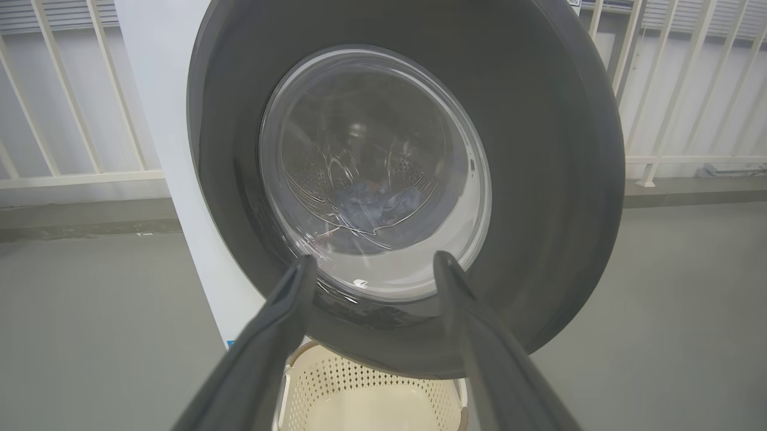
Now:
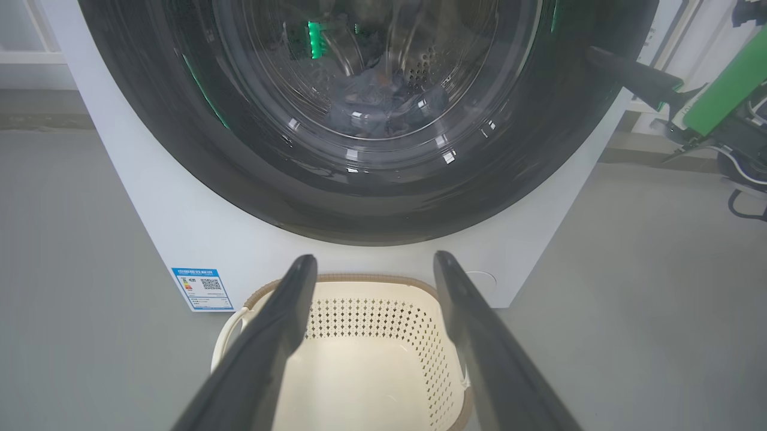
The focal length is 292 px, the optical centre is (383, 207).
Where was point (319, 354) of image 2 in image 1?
[344, 403]
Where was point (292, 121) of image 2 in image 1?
[317, 223]
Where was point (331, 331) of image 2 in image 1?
[353, 384]
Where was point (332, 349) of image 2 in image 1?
[354, 398]
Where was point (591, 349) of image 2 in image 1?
[572, 374]
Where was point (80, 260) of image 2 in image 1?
[135, 345]
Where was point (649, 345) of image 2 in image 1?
[622, 365]
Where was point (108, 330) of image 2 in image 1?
[166, 401]
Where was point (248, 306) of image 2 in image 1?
[290, 364]
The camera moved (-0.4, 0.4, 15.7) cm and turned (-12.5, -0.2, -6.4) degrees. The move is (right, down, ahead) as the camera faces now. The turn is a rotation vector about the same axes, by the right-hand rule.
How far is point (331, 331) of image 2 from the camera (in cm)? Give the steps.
In image 1: (353, 384)
Lens distortion: small
Without the rotation = (353, 384) rotated by (12.5, 0.2, 6.4) degrees = (343, 302)
Disparity in y = 302 - 331 = -29 px
Pixels from centre = 302 - 207 = 95 px
Depth = (focal length × move down - pixels from centre × move ahead) / disparity = (292 × 0.4 - 95 × 15.7) / (-29) = (116.8 - 1491.5) / (-29) = -1374.7 / (-29) = 47.4 cm
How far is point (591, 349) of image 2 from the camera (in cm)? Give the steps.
In image 1: (572, 374)
Lens distortion: small
Without the rotation = (572, 374) rotated by (12.5, 0.2, 6.4) degrees = (540, 316)
Disparity in x = 540 - 591 = -51 px
Pixels from centre = 540 - 383 = 157 px
Depth = (focal length × move right - pixels from centre × move ahead) / disparity = (292 × (-0.4) - 157 × 15.7) / (-51) = (-116.8 - 2464.9) / (-51) = -2581.7 / (-51) = 50.6 cm
